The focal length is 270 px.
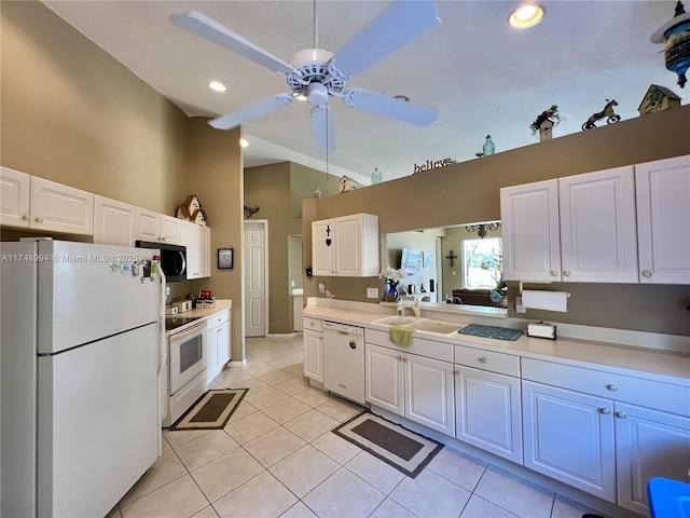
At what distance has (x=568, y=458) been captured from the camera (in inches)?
67.0

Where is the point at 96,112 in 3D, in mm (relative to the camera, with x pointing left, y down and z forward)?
(2358, -1386, 2586)

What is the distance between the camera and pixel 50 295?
136 cm

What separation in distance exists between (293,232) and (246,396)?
126 inches

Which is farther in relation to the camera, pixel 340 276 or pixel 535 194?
pixel 340 276

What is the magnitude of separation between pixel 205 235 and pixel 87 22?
7.77 feet

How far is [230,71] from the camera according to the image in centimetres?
277

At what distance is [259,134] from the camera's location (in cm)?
418

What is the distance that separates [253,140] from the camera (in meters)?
4.47

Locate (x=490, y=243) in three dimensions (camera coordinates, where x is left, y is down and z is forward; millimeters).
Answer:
(-3701, -399, 6957)

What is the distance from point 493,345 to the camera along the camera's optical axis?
197 cm

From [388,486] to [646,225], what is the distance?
7.66ft

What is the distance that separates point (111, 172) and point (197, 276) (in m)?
1.56

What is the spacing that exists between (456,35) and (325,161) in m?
3.52

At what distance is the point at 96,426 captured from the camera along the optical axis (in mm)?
1547

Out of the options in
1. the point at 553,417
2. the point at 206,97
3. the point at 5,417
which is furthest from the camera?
the point at 206,97

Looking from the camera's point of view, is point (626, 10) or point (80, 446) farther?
point (626, 10)

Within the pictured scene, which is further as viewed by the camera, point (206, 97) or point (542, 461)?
point (206, 97)

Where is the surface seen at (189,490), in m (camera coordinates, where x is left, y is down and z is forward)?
(1.07, 1.59, 1.88)

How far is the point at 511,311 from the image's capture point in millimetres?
2391

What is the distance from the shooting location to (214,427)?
2598mm

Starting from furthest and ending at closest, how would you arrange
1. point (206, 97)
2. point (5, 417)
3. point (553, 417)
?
point (206, 97), point (553, 417), point (5, 417)

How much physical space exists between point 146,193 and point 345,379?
3.14 meters
